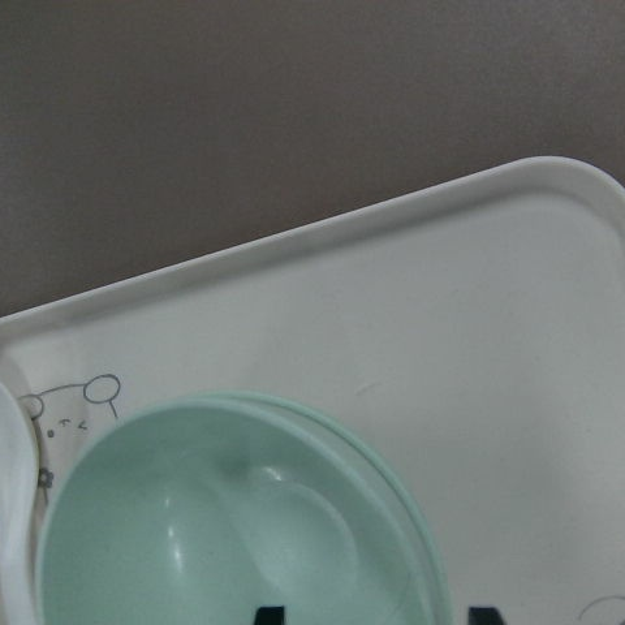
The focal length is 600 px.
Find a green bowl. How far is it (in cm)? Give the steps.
Location: (225, 504)
Edge pixels: (50, 509), (416, 509)
Size in the image = 416 - 50 = 366 px
Physical size ≈ 12.5 cm
Distance = focal length × physical size / size in the image = 600 × 12.5 / 366 = 20.5 cm
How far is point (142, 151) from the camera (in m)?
0.267
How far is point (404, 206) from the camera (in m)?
0.228
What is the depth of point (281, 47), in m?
0.251
